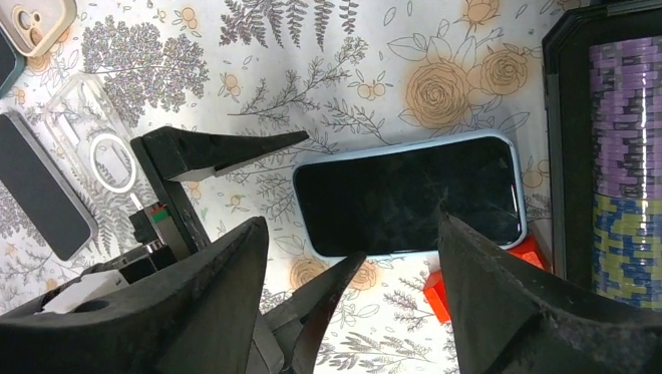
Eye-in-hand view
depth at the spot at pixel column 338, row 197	301 mm
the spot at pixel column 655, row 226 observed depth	178 mm
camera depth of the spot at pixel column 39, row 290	497 mm
